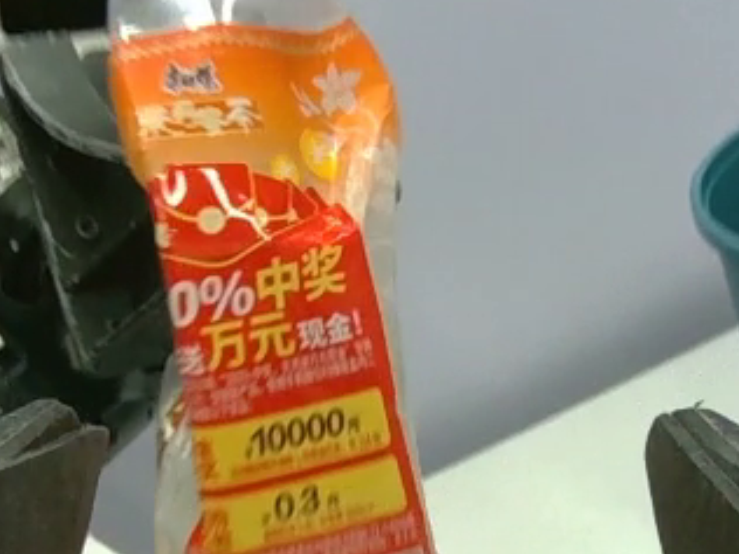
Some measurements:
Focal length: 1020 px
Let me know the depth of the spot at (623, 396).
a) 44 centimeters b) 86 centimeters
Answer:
b)
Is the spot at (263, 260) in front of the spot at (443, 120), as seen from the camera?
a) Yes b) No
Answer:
a)
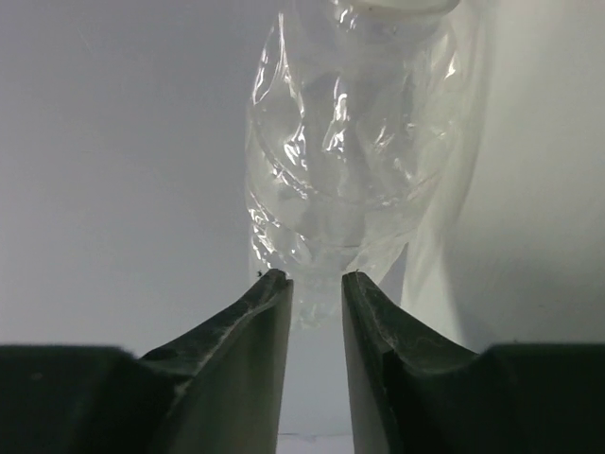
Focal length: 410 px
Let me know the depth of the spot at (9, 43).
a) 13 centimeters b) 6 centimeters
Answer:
a)
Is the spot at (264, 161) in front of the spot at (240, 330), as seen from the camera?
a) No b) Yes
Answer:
a)
